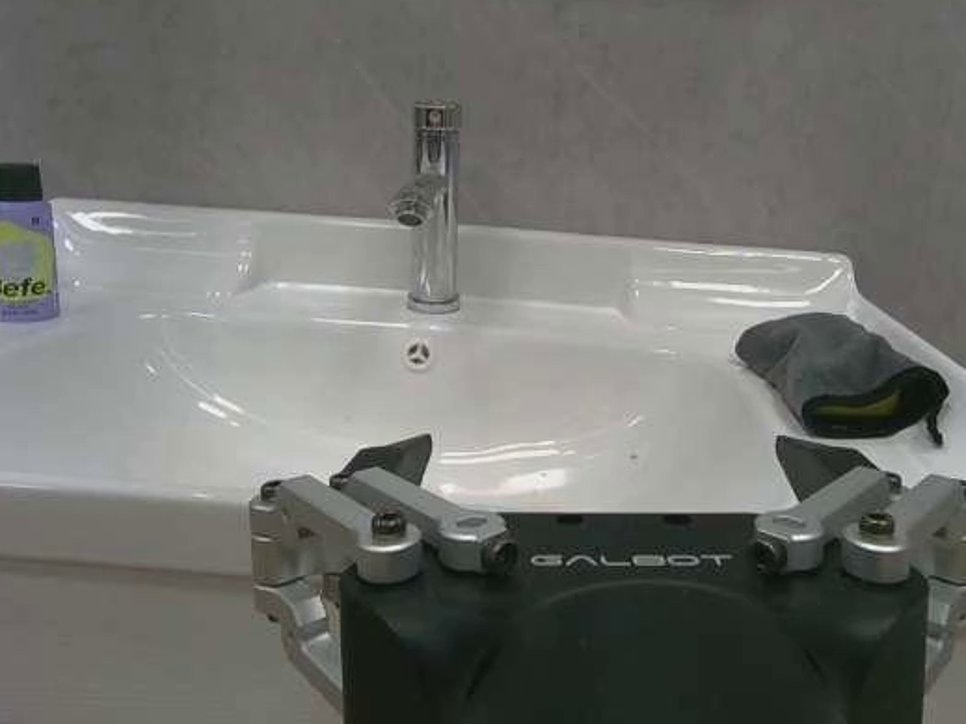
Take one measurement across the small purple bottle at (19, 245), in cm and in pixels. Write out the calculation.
Real size ~ 12.1 cm
Edge pixels: (13, 164), (25, 320)
Size in pixels = sqrt((25 - 13)**2 + (320 - 164)**2) = 156 px
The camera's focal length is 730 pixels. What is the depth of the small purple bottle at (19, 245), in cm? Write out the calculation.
Depth = focal length * real size / size in pixels = 730 * 12.1 / 156 = 56.6 cm
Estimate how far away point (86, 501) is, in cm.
30.3
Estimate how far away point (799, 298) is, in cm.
70.3
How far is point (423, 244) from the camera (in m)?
0.67
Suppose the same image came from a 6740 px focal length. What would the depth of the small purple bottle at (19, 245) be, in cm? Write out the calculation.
Depth = focal length * real size / size in pixels = 6740 * 12.1 / 156 = 522.8 cm
